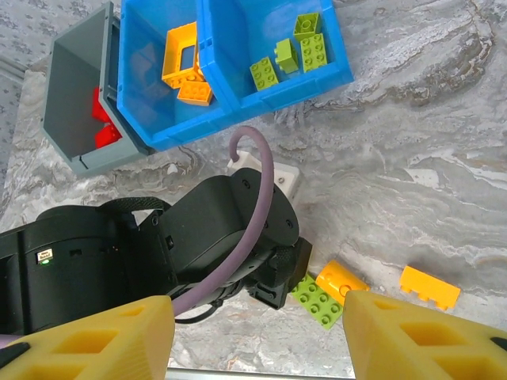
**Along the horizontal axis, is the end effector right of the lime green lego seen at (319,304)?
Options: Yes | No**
No

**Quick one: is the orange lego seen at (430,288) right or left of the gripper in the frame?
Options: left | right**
right

